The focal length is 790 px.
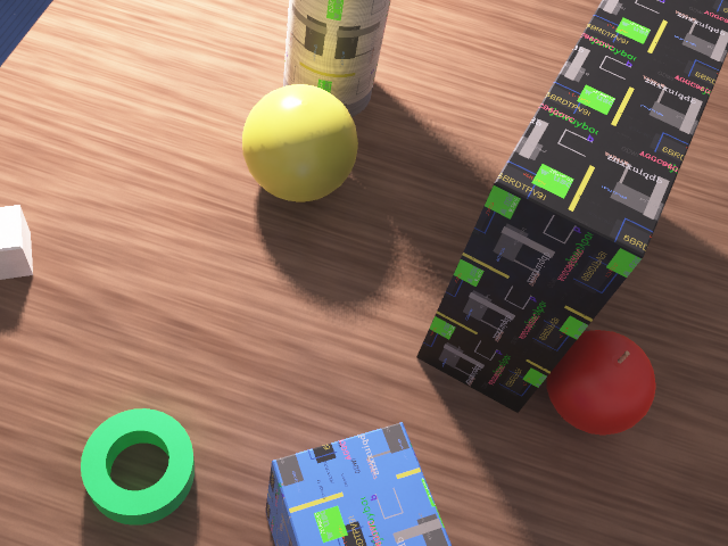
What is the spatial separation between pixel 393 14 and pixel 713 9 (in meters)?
0.28

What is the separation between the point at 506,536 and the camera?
0.43 meters

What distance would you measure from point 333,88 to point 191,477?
0.913 feet

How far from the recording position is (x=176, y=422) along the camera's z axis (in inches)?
16.52

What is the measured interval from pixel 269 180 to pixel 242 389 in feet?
0.43

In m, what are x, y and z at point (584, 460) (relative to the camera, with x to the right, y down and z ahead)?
(0.127, 0.108, 0.462)

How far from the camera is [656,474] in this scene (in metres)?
0.46

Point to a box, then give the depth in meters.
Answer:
(579, 192), 0.341 meters

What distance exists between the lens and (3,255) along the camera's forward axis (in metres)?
0.45

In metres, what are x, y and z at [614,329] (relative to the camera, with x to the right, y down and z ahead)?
(0.161, 0.036, 0.513)

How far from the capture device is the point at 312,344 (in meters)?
0.48

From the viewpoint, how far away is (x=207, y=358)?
0.46 metres

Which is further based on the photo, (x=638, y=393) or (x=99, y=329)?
(x=99, y=329)

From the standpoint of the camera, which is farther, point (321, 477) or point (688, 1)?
point (688, 1)

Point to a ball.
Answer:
[299,142]

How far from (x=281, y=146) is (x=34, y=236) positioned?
0.17 metres

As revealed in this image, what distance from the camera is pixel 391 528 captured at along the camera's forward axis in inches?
13.47

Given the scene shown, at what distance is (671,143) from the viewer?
36.5 cm

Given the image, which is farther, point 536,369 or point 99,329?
point 99,329
